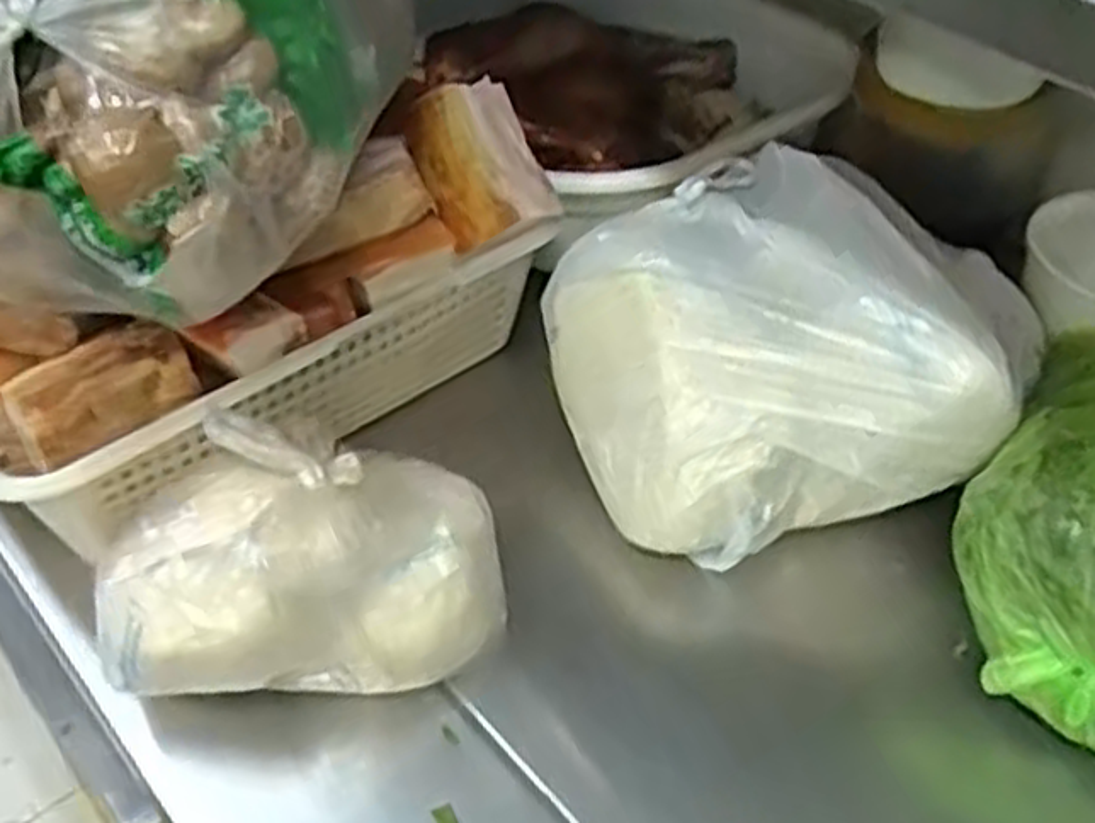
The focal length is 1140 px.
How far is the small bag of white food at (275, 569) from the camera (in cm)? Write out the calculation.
Edges: (95, 577), (503, 577)
Actual size ≈ 21.4 cm
Size in the image = 503 - 95 = 408 px
Distance = focal length × actual size / size in the image = 1140 × 21.4 / 408 = 59.8 cm
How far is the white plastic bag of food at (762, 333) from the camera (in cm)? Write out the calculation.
Edges: (584, 466), (1016, 285)
Actual size ≈ 28.4 cm
Size in the image = √((1016 - 584)² + (466 - 285)²) = 468 px
Distance = focal length × actual size / size in the image = 1140 × 28.4 / 468 = 69.2 cm
